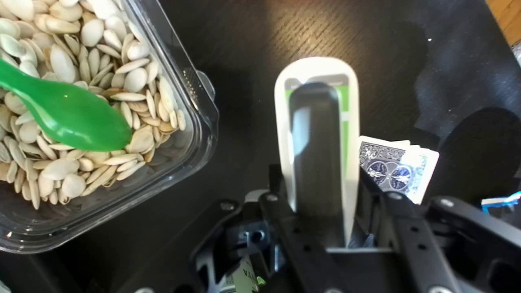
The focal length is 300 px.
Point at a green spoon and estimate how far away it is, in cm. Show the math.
Location: (76, 118)
Edge pixels: (51, 138), (70, 84)
Apparent size = √((70 − 51)² + (138 − 84)²) = 57 px
True size ≈ 3.1 cm
Depth = focal length × true size ÷ apparent size = 300 × 3.1 ÷ 57 = 16.3 cm
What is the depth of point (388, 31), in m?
0.251
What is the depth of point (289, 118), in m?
0.144
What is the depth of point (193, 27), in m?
0.217
